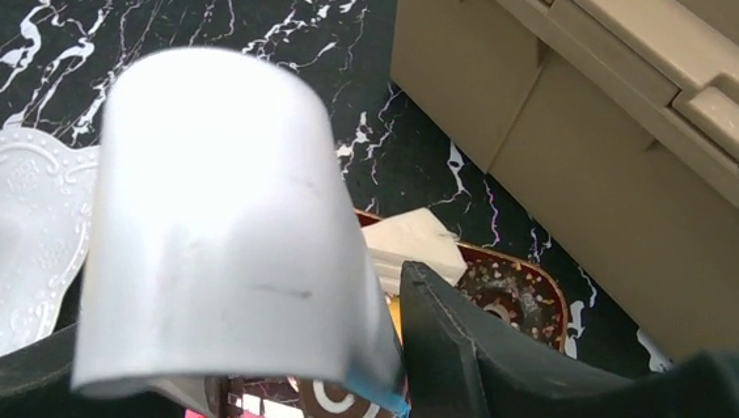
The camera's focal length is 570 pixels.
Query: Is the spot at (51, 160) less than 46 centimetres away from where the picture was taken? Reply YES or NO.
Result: YES
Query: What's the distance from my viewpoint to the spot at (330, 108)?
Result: 41 centimetres
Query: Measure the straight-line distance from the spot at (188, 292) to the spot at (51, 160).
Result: 33 centimetres
